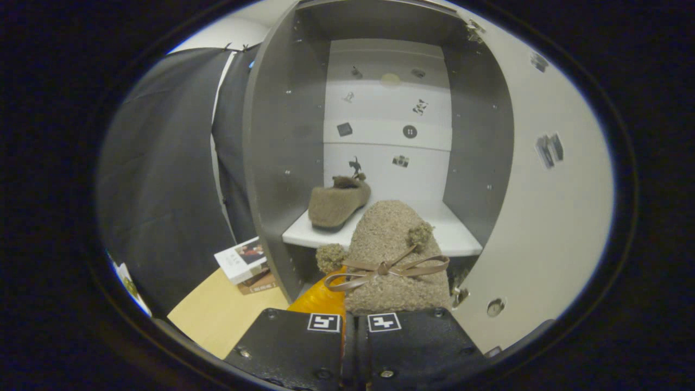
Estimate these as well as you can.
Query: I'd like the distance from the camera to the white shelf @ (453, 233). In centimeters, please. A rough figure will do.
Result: 31cm
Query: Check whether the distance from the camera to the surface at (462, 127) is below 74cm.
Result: yes
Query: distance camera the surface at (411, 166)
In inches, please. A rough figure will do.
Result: 18in
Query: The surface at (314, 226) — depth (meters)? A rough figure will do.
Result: 0.34m
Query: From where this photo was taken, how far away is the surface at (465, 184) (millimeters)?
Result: 350mm
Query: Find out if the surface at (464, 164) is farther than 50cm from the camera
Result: no
